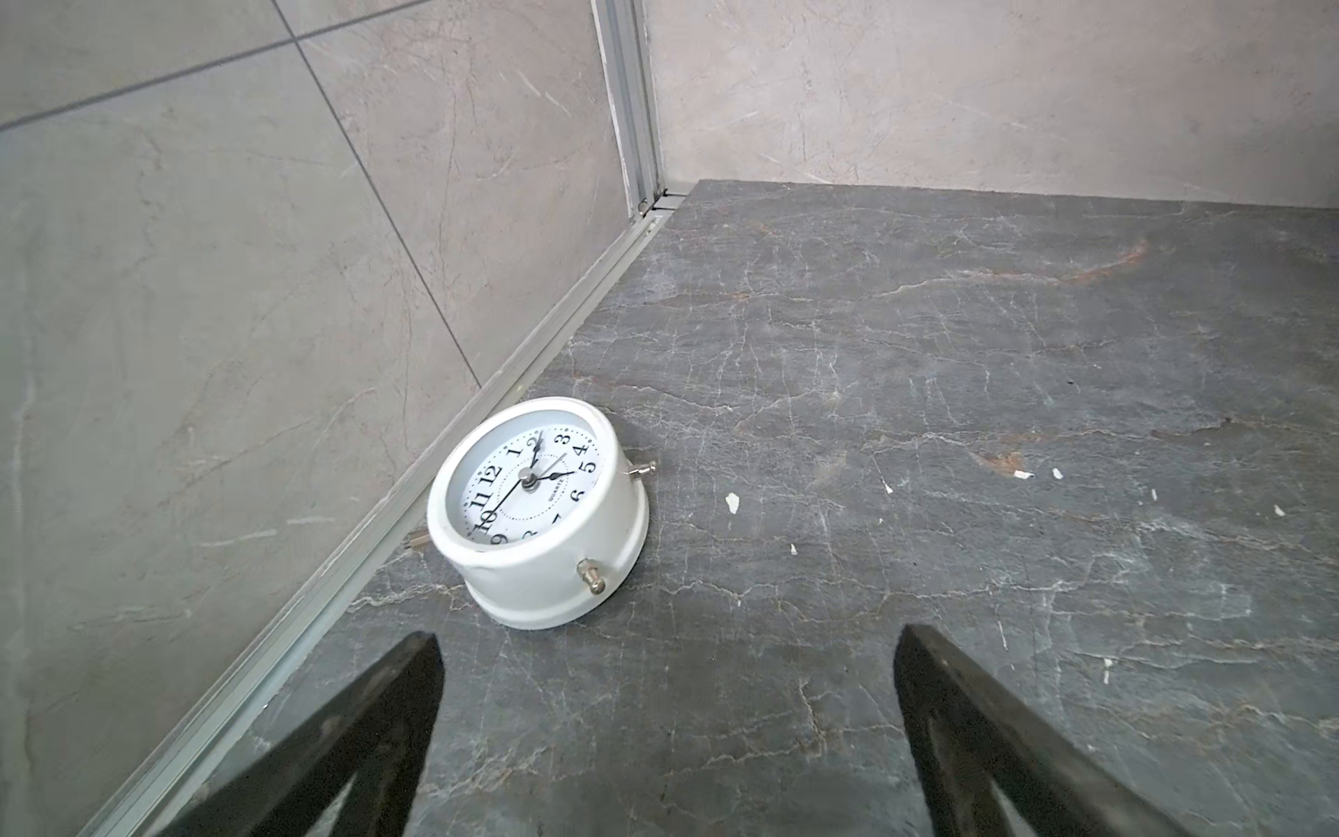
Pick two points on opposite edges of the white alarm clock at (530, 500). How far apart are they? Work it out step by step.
Real span ≈ 9.1 cm
Edges: (465, 436), (618, 585)
Apparent span = √((618 − 465)² + (585 − 436)²) = 214 px
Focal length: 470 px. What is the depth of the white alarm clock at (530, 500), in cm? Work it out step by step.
Depth = focal length × real span / apparent span = 470 × 9.1 / 214 = 20.0 cm
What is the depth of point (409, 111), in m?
0.285
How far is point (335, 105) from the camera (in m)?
0.249
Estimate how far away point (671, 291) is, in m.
0.349
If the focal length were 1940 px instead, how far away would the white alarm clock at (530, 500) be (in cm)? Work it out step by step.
Depth = focal length × real span / apparent span = 1940 × 9.1 / 214 = 82.5 cm
